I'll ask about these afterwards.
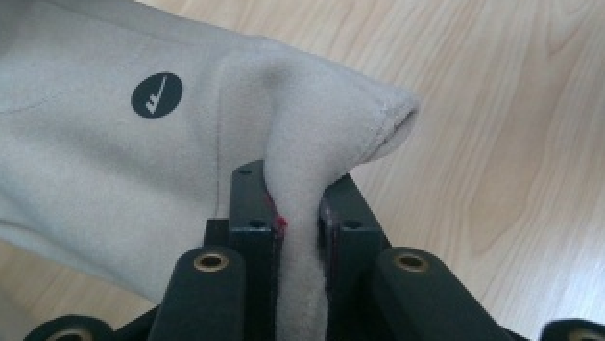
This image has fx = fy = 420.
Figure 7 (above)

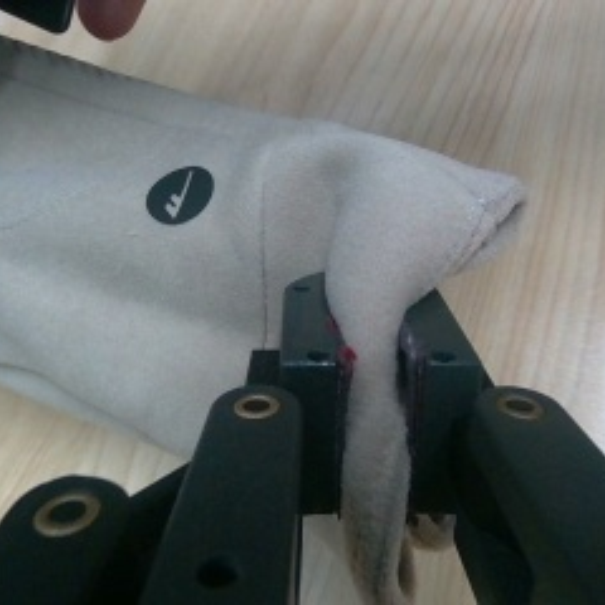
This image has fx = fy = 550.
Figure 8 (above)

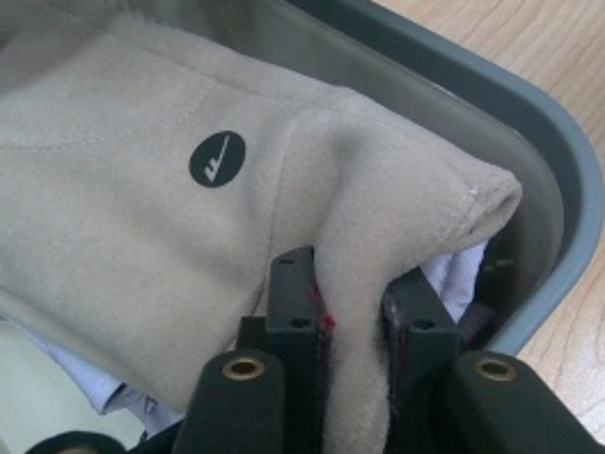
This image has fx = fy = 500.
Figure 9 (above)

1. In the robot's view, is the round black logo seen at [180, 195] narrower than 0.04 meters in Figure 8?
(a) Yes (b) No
(a) Yes
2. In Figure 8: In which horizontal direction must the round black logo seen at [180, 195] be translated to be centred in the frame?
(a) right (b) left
(a) right
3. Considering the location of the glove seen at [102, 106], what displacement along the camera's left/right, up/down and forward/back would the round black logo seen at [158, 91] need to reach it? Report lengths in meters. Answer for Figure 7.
0.019 meters left, 0.005 meters down and 0.001 meters forward
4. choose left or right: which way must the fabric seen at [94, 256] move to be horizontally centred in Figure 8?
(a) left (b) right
(b) right
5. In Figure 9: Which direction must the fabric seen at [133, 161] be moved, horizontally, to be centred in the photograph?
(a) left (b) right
(b) right
